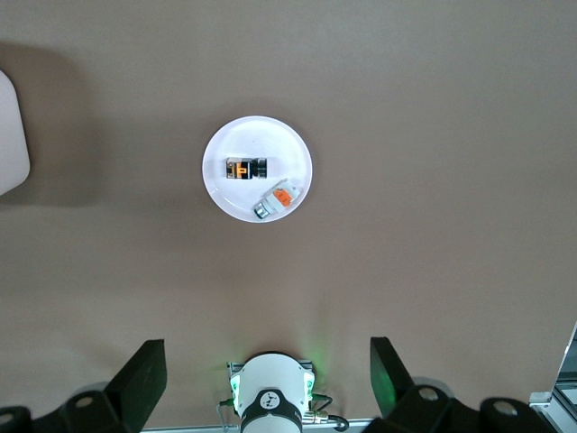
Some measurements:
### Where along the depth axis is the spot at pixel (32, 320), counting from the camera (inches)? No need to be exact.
28 in.

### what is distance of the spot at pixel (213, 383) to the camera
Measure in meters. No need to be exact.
0.79 m.

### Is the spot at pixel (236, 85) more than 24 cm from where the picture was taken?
Yep.

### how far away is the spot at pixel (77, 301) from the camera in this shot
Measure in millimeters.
694 mm.

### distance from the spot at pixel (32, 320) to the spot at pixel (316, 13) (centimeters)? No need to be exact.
79 cm.

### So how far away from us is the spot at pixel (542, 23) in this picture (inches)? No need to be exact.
21 in.

